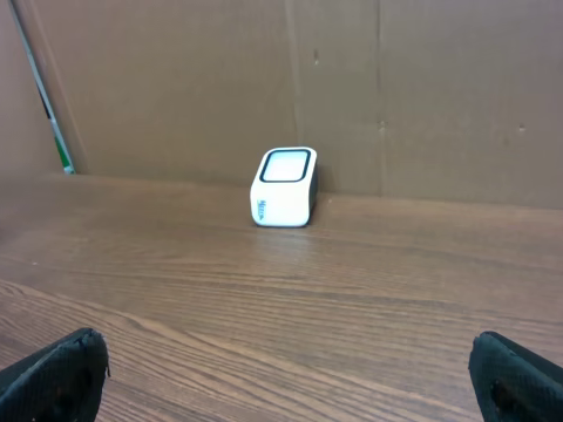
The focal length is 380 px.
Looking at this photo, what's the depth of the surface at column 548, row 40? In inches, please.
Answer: 17.7
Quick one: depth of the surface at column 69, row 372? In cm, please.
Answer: 8.1
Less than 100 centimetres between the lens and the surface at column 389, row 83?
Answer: yes
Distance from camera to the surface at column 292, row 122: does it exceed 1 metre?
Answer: no
